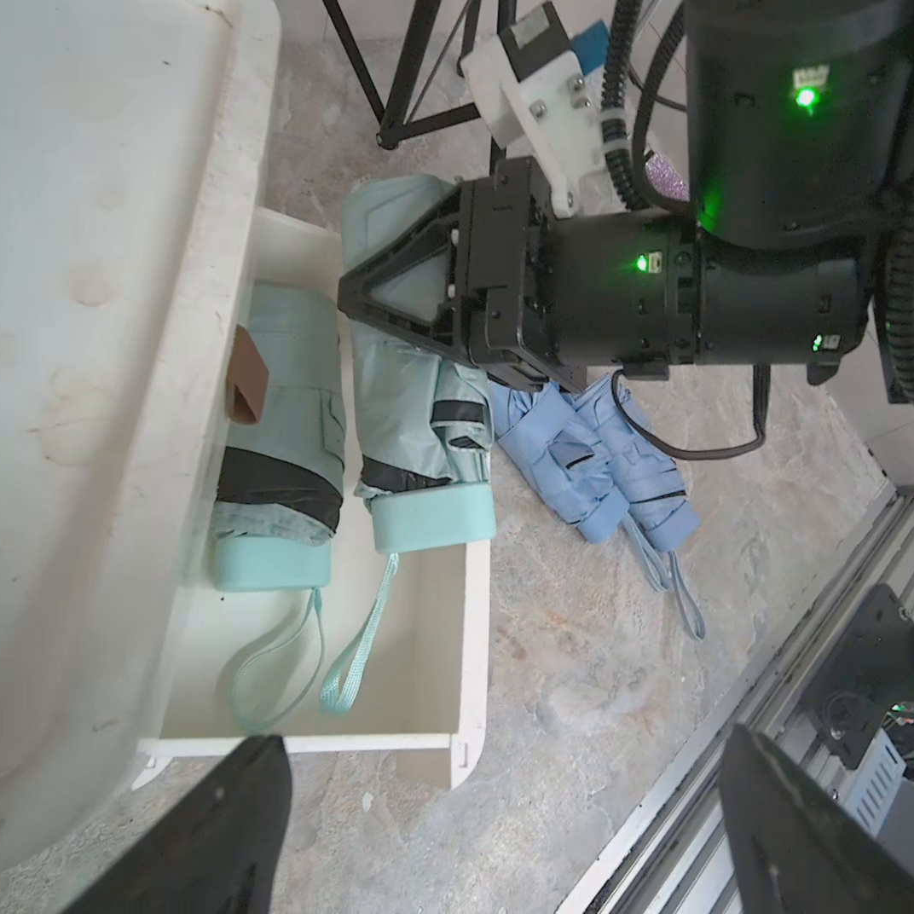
Query: Left or right of the gripper: the folded mint-green umbrella located at <419, 396>?
Result: left
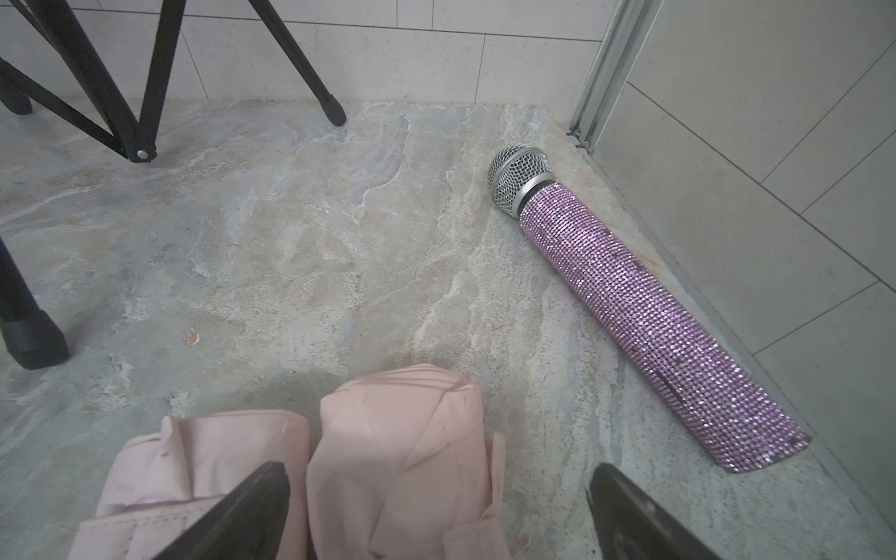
Query: Left or right of the gripper: the glittery purple microphone?
Result: right
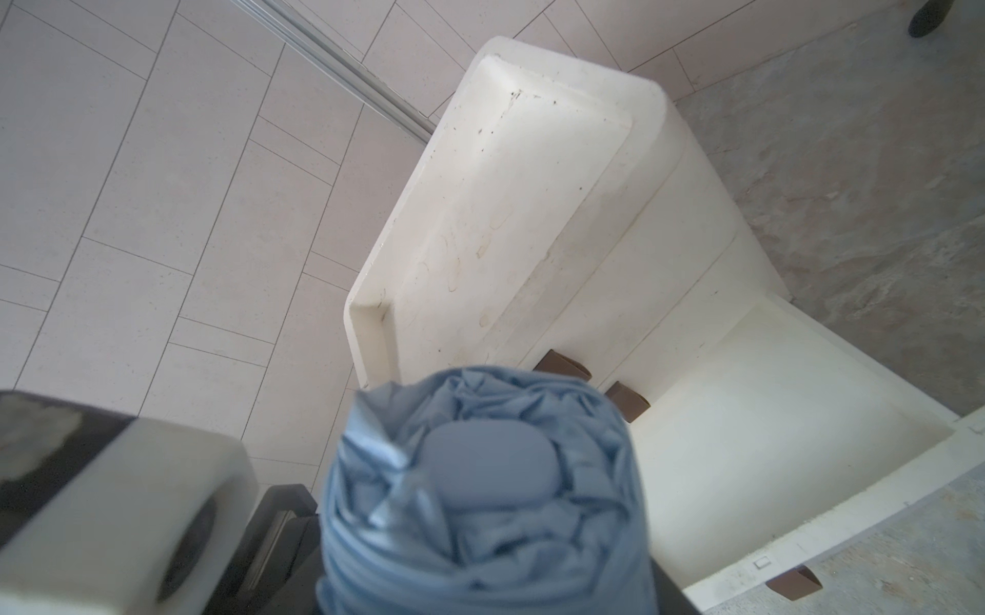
Query: Left or right of the gripper: the small outlined rectangle located at <763, 561>?
Result: right
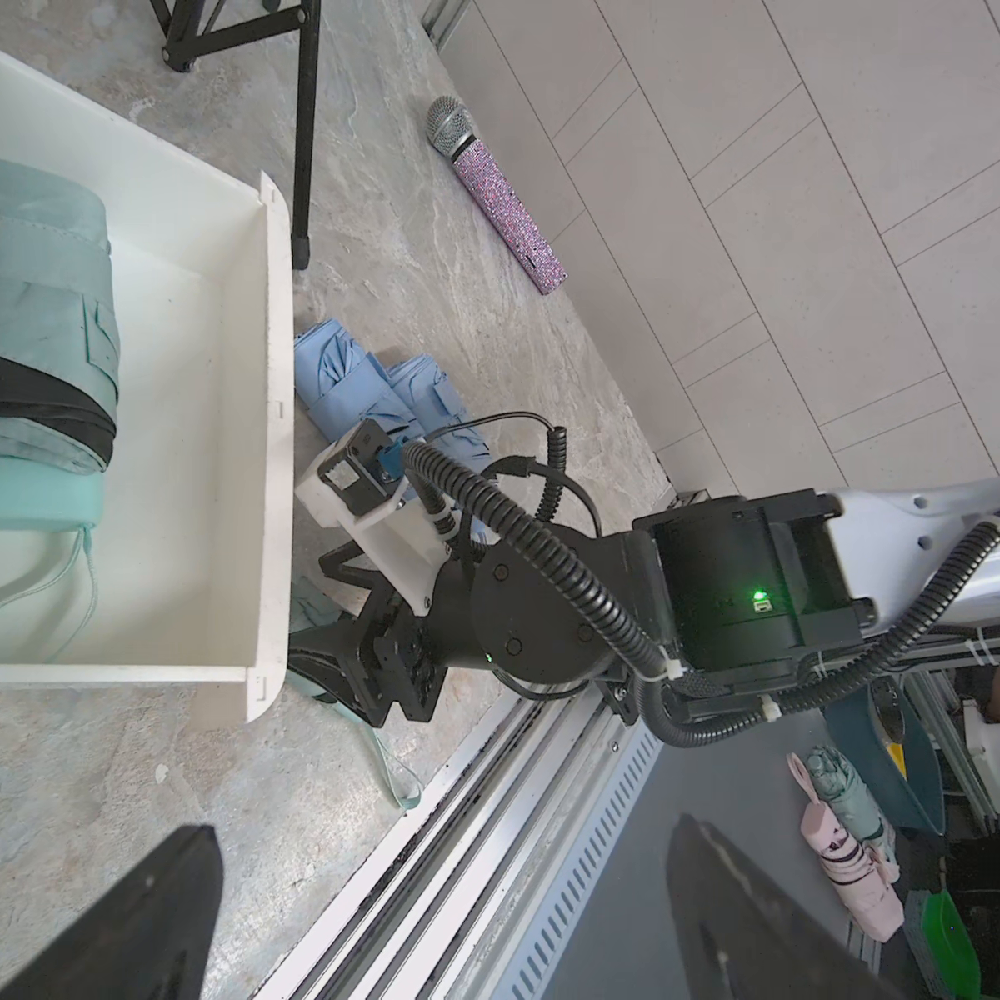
Query: Left or right of the gripper: the drawer located at <269, 345>?
Result: left
